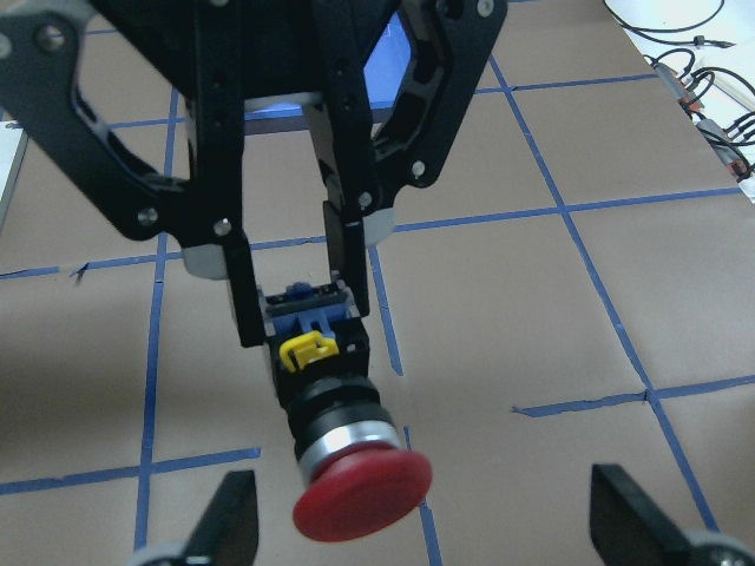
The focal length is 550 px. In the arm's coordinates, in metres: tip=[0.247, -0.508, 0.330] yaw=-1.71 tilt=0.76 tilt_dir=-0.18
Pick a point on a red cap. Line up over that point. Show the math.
Red cap: at (360, 506)
Where the gripper would land: (419, 487)
Gap right in the image: about -0.018 m
Gap up in the image: about -0.004 m
Image right, in the arm's axes = (cos(yaw), sin(yaw)) = (cos(-1.71), sin(-1.71)) = (-0.139, -0.990)
Image up, in the arm's axes = (-sin(yaw), cos(yaw)) = (0.990, -0.139)
Move = gap right * image right + gap up * image up = -0.018 * (-0.139, -0.990) + (-0.004) * (0.990, -0.139) = (-0.001, 0.018) m
Target = tip + move = (0.247, -0.508) + (-0.001, 0.018) = (0.246, -0.490) m
Distance to move = sqrt((-0.001)^2 + 0.018^2) = 0.018 m
Already lined up (within 0.02 m)? 0.018 < 0.02, so yes
